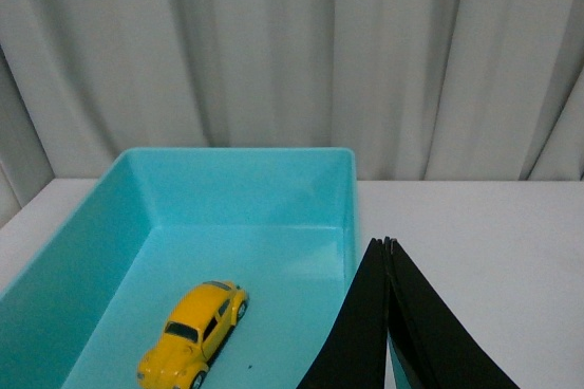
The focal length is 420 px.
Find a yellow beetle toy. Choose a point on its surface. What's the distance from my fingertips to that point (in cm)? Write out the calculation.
Where the fingertips would meet: pixel (374, 242), depth ≈ 10.2 cm
Yellow beetle toy: pixel (193, 353), depth ≈ 31.8 cm
Forward = object depth − fingertip depth = 31.8 − 10.2 = 21.6 cm
Right of the fingertips ≈ -11.8 cm
Down from the fingertips ≈ 13.1 cm
Total distance = √(forward² + right² + down²) = √(21.6² + (-11.8)² + 13.1²) = 27.9 cm
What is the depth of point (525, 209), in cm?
53.2
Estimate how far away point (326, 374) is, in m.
0.061
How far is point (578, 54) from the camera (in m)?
0.478
